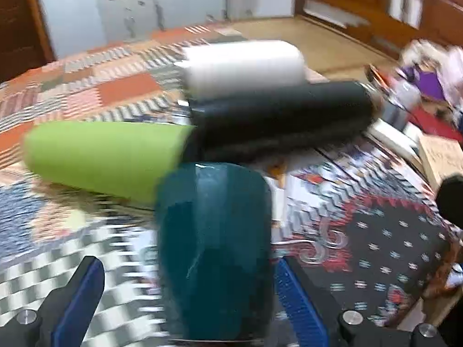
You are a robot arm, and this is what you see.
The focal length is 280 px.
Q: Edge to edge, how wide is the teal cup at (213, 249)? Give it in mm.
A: 54 millimeters.
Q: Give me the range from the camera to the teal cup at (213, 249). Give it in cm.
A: 11.7 centimeters.
